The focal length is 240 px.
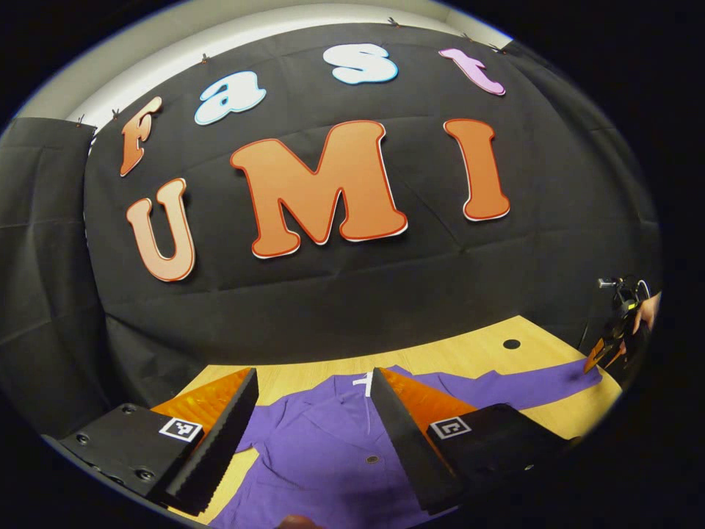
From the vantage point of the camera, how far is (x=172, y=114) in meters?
0.47

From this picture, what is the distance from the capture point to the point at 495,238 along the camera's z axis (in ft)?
1.90

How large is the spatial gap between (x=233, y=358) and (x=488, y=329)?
0.91 meters

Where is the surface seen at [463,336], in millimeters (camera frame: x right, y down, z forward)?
(382, 261, 690)

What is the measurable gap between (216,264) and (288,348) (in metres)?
0.38

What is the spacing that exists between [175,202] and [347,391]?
0.78 meters

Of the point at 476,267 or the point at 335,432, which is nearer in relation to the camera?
the point at 335,432

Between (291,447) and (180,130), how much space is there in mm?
1040

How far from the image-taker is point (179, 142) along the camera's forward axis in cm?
49.5

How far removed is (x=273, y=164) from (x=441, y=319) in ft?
2.22

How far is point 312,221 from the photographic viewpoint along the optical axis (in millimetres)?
543

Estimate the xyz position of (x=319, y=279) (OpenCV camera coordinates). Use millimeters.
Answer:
(-84, 44, 600)

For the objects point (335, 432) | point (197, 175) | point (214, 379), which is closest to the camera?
point (335, 432)

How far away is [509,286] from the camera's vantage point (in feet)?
2.10

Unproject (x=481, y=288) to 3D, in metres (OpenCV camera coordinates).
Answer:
(0.394, 0.077, 0.631)

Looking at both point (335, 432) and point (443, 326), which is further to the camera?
point (443, 326)

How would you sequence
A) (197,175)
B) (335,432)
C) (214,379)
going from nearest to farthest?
1. (335,432)
2. (197,175)
3. (214,379)

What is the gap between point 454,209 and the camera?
54.5 centimetres

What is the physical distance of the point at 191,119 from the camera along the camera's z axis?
0.48 metres

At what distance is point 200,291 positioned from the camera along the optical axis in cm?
61.5

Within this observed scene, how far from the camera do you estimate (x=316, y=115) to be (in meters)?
0.48

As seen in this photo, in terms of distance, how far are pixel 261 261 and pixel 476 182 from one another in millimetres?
613
